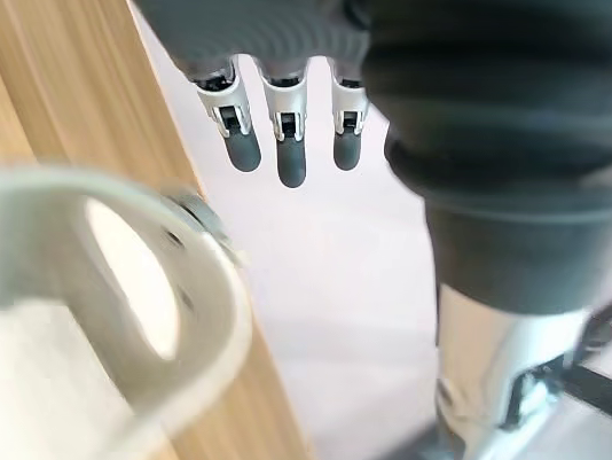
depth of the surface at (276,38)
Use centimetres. ~6.6 centimetres
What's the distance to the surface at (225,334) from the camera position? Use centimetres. ~15.8 centimetres
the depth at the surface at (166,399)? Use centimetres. ~16.3 centimetres
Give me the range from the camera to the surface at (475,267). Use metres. ~0.062 metres
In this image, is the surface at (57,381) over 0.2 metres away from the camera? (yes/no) no
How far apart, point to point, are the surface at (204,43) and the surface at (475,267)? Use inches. ~2.6 inches
